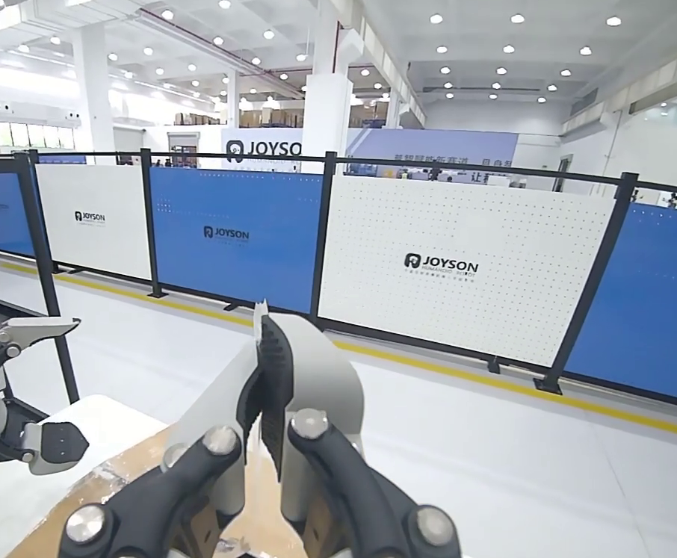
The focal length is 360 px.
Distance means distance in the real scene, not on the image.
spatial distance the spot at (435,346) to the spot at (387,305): 0.41 m.
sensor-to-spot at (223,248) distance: 2.58 m.
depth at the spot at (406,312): 2.42 m.
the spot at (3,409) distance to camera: 0.24 m.
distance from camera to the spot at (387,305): 2.44 m.
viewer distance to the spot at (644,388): 2.12 m.
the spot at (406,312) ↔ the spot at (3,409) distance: 2.29 m.
